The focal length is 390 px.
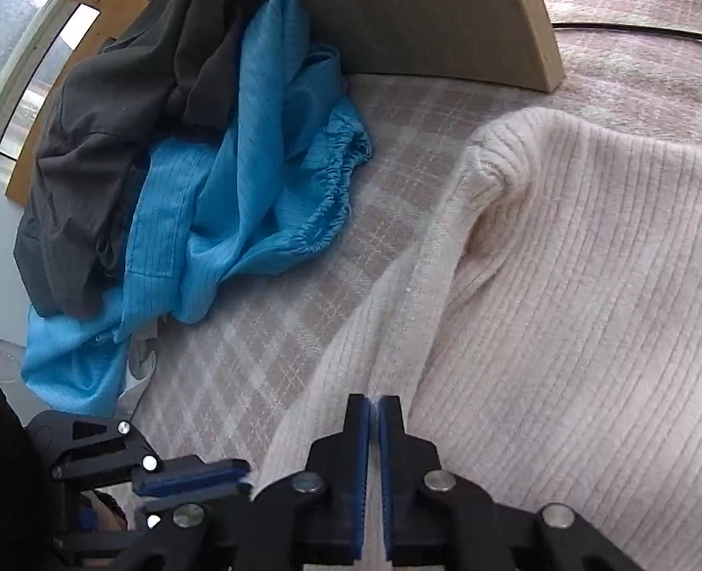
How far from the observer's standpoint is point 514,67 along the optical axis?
0.154 m

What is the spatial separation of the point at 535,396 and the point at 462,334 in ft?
0.111

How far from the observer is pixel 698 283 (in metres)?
0.086

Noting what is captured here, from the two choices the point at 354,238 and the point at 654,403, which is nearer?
the point at 654,403

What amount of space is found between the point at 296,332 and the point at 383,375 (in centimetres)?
9.3

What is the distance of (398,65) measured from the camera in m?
0.219

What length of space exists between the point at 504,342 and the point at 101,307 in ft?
0.877

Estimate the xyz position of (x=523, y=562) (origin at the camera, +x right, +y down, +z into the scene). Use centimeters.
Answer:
(3.4, 5.5, 5.7)

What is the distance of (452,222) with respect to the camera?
0.122m

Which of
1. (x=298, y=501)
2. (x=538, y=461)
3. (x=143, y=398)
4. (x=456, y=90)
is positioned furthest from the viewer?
(x=143, y=398)

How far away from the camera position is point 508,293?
0.126 m

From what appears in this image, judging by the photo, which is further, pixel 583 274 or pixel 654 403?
pixel 583 274

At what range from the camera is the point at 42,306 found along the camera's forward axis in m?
0.256

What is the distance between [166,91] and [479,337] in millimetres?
230

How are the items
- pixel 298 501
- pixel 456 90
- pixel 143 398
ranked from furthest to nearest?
pixel 143 398 → pixel 456 90 → pixel 298 501

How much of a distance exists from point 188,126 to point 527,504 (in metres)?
0.265

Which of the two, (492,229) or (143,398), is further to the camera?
(143,398)

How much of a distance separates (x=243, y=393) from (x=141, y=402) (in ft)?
0.603

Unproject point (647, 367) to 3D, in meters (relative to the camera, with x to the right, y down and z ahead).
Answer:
(0.091, 0.024, 0.091)

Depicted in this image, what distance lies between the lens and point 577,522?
0.183 feet

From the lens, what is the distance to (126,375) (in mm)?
304

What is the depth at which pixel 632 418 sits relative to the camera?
0.088 m

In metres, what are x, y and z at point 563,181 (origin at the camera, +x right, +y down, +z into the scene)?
(0.075, -0.038, 0.120)
